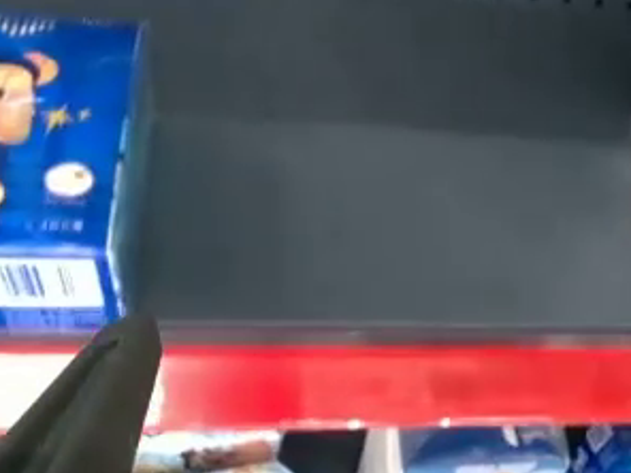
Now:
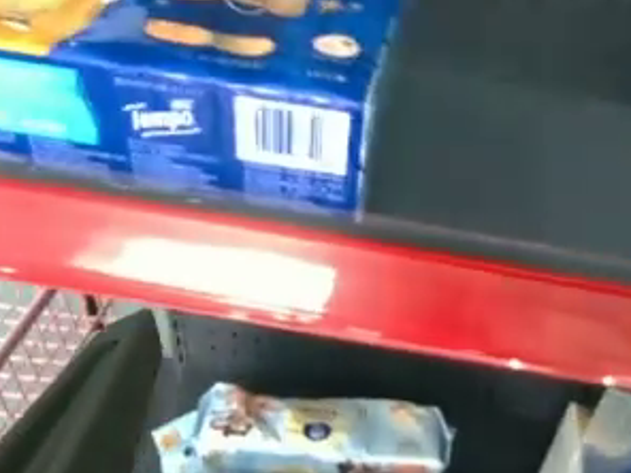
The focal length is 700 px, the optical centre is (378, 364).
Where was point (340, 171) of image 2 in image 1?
[97, 303]
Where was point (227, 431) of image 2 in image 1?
hidden
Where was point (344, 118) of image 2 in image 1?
[88, 263]
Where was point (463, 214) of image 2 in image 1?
[229, 300]
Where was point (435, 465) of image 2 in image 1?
[274, 436]
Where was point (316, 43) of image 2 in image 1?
[47, 180]
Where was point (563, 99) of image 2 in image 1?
[319, 130]
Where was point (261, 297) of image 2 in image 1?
hidden
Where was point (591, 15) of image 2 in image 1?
[343, 9]
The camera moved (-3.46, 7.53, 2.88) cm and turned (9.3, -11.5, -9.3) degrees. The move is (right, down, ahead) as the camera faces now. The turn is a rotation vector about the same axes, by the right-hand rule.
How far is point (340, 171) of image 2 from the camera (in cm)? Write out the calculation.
Match in image 1: (97, 303)
Lens distortion: small
Without the rotation = (97, 303) rotated by (-9.3, 11.5, 9.3) degrees = (254, 386)
Disparity in y = 386 − 171 = 215 px
Pixels from centre = 386 − 364 = 22 px
Depth = (focal length × move down − pixels from centre × move ahead) ÷ disparity = (700 × 7.53 − 22 × 2.88) ÷ 215 = (5271 − 63.36) ÷ 215 = 5207.64 ÷ 215 = 24.2 cm
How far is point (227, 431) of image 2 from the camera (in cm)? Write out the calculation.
Match in image 1: hidden, so can't triangulate
Depth by eye ≈ 58.6 cm
